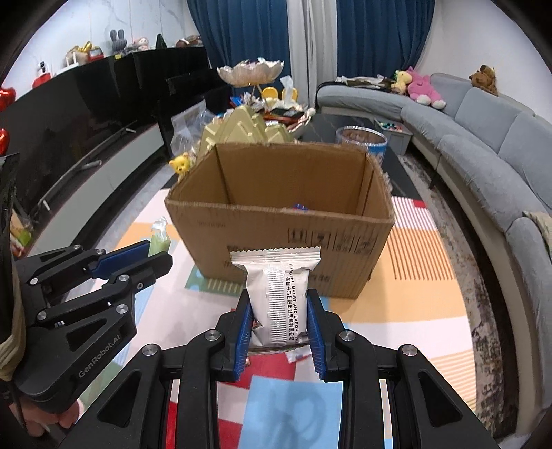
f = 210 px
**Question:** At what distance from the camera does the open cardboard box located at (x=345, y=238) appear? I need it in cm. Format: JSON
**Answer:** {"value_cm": 18.4}

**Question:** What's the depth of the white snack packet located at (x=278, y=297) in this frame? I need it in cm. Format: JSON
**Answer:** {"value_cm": 10.0}

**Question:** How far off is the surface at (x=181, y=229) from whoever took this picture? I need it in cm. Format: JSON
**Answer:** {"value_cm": 22.7}

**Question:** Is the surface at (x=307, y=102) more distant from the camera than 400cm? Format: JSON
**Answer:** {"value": false}

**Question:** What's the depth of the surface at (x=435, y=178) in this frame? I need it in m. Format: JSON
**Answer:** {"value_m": 1.097}

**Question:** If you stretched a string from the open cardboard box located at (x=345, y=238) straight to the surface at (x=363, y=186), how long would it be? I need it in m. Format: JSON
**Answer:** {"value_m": 0.142}

